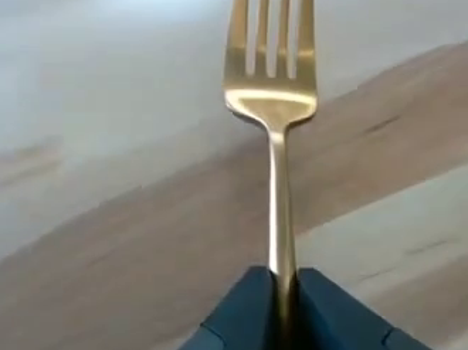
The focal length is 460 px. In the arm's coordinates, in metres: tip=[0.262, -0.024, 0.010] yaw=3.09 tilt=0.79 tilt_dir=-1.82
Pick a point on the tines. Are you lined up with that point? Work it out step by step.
Tines: at (263, 21)
Spot straight below the gripper: (278, 303)
Offset right in the image ≈ -0.005 m
Offset up in the image ≈ 0.083 m
Image right, in the arm's axes = (cos(yaw), sin(yaw)) = (cos(3.09), sin(3.09)) = (-0.999, 0.052)
Image up, in the arm's axes = (-sin(yaw), cos(yaw)) = (-0.052, -0.999)
Move = offset right * image right + offset up * image up = -0.005 * (-0.999, 0.052) + 0.083 * (-0.052, -0.999) = (0.001, -0.083) m
Goal = tip + move = (0.262, -0.024) + (0.001, -0.083) = (0.263, -0.107) m
Length of the move = sqrt(0.001^2 + (-0.083)^2) = 0.083 m
Lined up (within 0.02 m)? 0.083 >= 0.02, so no
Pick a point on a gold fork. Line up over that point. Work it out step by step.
Gold fork: at (274, 88)
Spot straight below the gripper: (278, 303)
Offset right in the image ≈ -0.003 m
Offset up in the image ≈ 0.058 m
Image right, in the arm's axes = (cos(yaw), sin(yaw)) = (cos(3.09), sin(3.09)) = (-0.999, 0.052)
Image up, in the arm's axes = (-sin(yaw), cos(yaw)) = (-0.052, -0.999)
Move = offset right * image right + offset up * image up = -0.003 * (-0.999, 0.052) + 0.058 * (-0.052, -0.999) = (0.000, -0.058) m
Goal = tip + move = (0.262, -0.024) + (0.000, -0.058) = (0.262, -0.082) m
Length of the move = sqrt(0.000^2 + (-0.058)^2) = 0.058 m
Lined up to begin with (within 0.02 m)? 0.058 >= 0.02, so no
